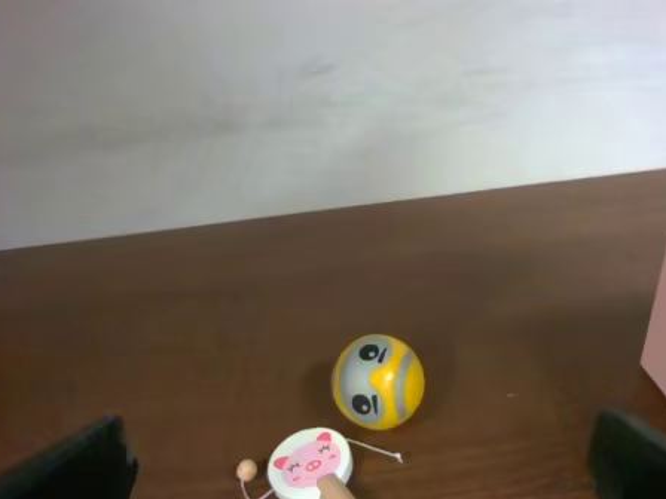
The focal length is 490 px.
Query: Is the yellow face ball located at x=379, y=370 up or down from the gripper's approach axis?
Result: Down.
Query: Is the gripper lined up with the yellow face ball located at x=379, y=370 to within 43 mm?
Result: No.
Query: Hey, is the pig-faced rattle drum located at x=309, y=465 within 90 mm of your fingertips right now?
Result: No.
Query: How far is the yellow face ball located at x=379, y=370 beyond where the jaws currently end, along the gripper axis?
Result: Approx. 0.156 m.
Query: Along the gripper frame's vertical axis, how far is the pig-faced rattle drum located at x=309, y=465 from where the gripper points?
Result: 0.154 m down.
